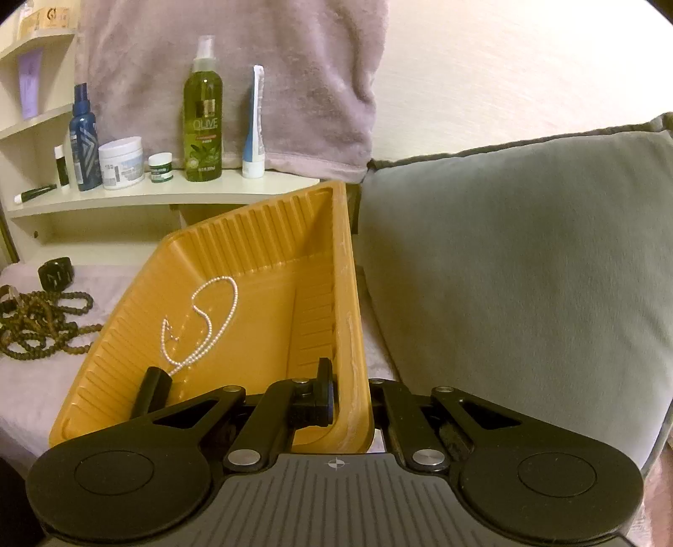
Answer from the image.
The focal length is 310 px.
**Which of point <589, 372> and point <268, 141> is at the front, depth-wise? Answer in a sentence.**
Point <589, 372> sits closer.

**Find which of point <484, 46> and point <458, 476> lies farther from the camera. Answer in a sentence.**
I think point <484, 46>.

**Please compare point <318, 63> and point <288, 515> and say which is nearer to the camera. Tell me briefly.**
Point <288, 515>, by the look of it.

